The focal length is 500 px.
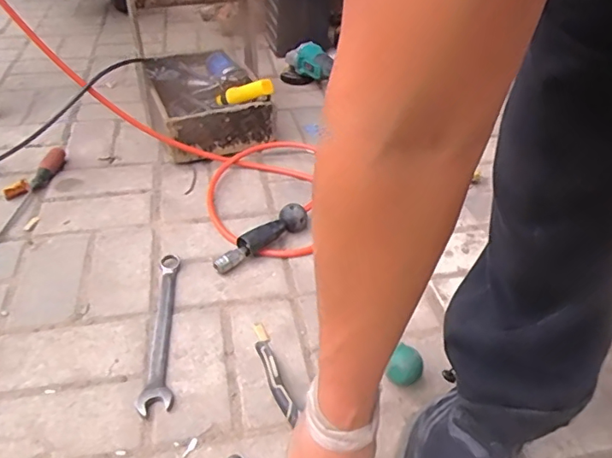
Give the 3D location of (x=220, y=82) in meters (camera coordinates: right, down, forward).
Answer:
(-0.176, -0.301, 1.033)

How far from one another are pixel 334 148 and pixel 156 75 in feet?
2.98

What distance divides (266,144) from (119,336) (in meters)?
0.48

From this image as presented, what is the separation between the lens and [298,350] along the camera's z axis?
2.156ft

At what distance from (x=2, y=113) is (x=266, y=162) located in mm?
590

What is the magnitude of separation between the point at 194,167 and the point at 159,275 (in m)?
0.29

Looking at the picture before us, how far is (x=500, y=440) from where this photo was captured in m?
0.49

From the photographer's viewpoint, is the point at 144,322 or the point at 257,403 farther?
the point at 144,322

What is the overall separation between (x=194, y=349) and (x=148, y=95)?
0.58 meters

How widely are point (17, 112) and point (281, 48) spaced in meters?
0.67

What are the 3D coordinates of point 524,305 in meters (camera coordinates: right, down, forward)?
(0.208, 0.073, 0.479)

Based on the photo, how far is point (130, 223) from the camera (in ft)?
2.75

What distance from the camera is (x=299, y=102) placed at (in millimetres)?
1217

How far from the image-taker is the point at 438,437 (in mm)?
517

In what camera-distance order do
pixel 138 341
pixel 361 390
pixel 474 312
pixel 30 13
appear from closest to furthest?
pixel 361 390
pixel 474 312
pixel 138 341
pixel 30 13

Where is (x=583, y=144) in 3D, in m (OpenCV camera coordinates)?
(0.208, -0.063, 0.378)

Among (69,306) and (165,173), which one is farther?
(165,173)

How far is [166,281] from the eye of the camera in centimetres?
73.3

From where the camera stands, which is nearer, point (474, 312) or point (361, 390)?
point (361, 390)

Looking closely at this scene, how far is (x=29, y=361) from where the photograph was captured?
24.52 inches

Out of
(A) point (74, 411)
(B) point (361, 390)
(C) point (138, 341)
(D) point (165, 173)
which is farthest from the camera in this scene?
(D) point (165, 173)

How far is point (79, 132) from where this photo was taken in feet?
3.36

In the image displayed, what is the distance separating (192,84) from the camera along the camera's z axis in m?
1.03
